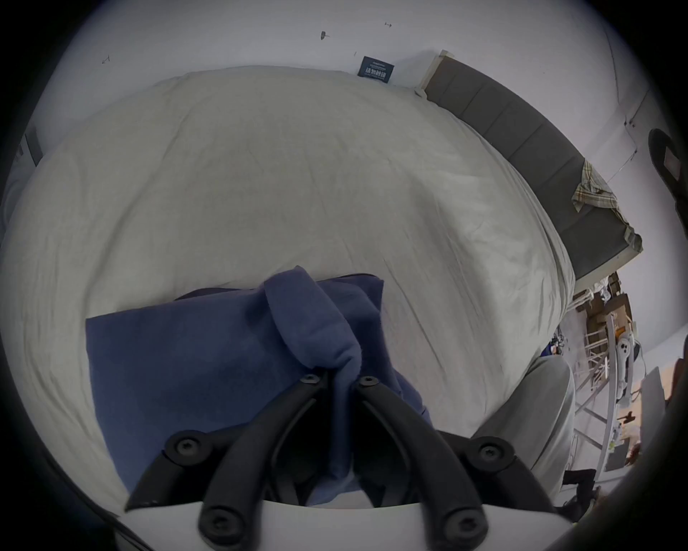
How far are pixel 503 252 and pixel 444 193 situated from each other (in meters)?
0.153

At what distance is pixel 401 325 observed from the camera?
0.183m

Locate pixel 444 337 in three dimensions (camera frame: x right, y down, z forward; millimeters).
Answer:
(104, 63, 191)

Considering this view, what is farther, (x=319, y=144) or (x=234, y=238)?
(x=319, y=144)

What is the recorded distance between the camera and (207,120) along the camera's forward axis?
216mm

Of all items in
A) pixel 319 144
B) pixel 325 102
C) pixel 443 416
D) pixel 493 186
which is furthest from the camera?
pixel 493 186

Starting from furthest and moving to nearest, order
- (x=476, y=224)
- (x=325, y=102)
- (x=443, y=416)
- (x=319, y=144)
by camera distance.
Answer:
(x=325, y=102)
(x=476, y=224)
(x=319, y=144)
(x=443, y=416)

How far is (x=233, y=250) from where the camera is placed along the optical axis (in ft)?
0.522

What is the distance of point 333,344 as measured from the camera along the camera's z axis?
0.102 m

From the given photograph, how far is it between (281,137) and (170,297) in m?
0.247

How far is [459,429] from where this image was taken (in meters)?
0.156

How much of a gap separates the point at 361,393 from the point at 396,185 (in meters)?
0.264

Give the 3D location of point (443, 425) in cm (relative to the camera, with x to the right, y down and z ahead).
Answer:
(9.9, 14.9, 15.3)

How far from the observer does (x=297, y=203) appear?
19.9 centimetres

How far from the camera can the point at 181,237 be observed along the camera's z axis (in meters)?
0.145

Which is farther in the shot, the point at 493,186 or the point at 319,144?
the point at 493,186

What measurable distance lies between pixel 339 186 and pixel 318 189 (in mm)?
29

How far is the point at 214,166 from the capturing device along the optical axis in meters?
0.185

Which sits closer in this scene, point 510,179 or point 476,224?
point 476,224

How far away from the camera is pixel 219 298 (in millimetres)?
133

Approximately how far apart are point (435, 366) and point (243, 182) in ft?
0.905

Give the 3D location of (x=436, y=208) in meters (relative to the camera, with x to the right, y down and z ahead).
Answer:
(0.136, -0.100, 0.271)

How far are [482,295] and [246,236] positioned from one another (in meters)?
0.287
